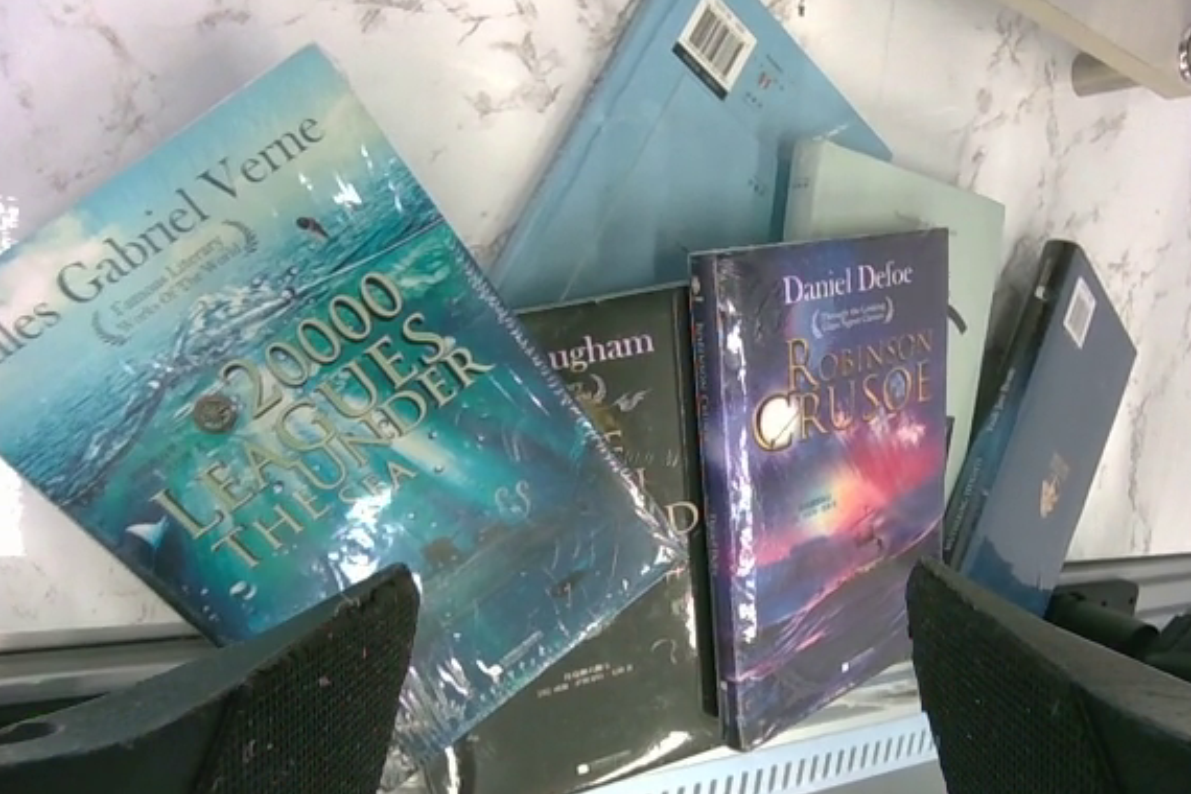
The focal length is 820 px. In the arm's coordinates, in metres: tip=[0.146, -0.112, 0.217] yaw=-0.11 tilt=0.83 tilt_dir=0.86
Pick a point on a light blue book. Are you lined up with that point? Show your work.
Light blue book: at (669, 168)
Where the gripper would land, going straight down: (420, 443)
Offset right in the picture: about 0.126 m
Offset up in the picture: about 0.102 m
Picture right, in the arm's axes = (cos(yaw), sin(yaw)) = (cos(-0.11), sin(-0.11)) = (0.994, -0.110)
Picture up, in the arm's axes = (-sin(yaw), cos(yaw)) = (0.110, 0.994)
Move = offset right * picture right + offset up * picture up = 0.126 * (0.994, -0.110) + 0.102 * (0.110, 0.994) = (0.136, 0.088) m
New position = tip + move = (0.146, -0.112) + (0.136, 0.088) = (0.282, -0.024) m
Length of the move = sqrt(0.136^2 + 0.088^2) = 0.162 m
Lined up (within 0.02 m)? 0.162 >= 0.02, so no
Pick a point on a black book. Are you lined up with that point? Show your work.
Black book: at (623, 707)
Where the gripper would land, going straight down: (420, 443)
Offset right in the picture: about 0.085 m
Offset up in the picture: about -0.130 m
Picture right, in the arm's axes = (cos(yaw), sin(yaw)) = (cos(-0.11), sin(-0.11)) = (0.994, -0.110)
Picture up, in the arm's axes = (-sin(yaw), cos(yaw)) = (0.110, 0.994)
Move = offset right * picture right + offset up * picture up = 0.085 * (0.994, -0.110) + (-0.130) * (0.110, 0.994) = (0.070, -0.139) m
New position = tip + move = (0.146, -0.112) + (0.070, -0.139) = (0.216, -0.251) m
Length of the move = sqrt(0.070^2 + (-0.139)^2) = 0.156 m
Lined up (within 0.02 m)? 0.156 >= 0.02, so no
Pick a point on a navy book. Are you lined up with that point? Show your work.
Navy book: at (818, 335)
Where the gripper would land, going straight down: (420, 443)
Offset right in the picture: about 0.162 m
Offset up in the picture: about 0.032 m
Picture right, in the arm's axes = (cos(yaw), sin(yaw)) = (cos(-0.11), sin(-0.11)) = (0.994, -0.110)
Picture up, in the arm's axes = (-sin(yaw), cos(yaw)) = (0.110, 0.994)
Move = offset right * picture right + offset up * picture up = 0.162 * (0.994, -0.110) + 0.032 * (0.110, 0.994) = (0.165, 0.014) m
New position = tip + move = (0.146, -0.112) + (0.165, 0.014) = (0.311, -0.098) m
Length of the move = sqrt(0.165^2 + 0.014^2) = 0.166 m
Lined up (within 0.02 m)? 0.166 >= 0.02, so no
